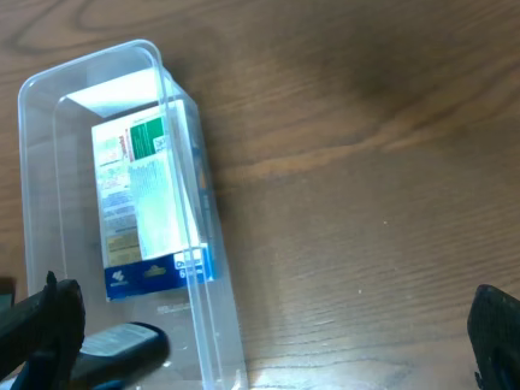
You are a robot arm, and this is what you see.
Along the approach axis only, how far from the fingertips to the container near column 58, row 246? Report lengths in metres. ~0.197 m
My fingers vs the container: how far apart, left to right? Report lengths in metres. left: 0.183 m
